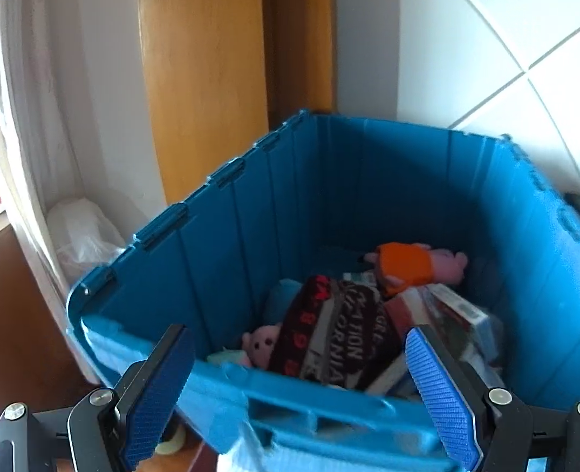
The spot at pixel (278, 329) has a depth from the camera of 0.34 m.
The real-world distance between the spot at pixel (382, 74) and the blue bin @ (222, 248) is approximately 0.53 m.
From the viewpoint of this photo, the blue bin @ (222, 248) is 0.35 m away.
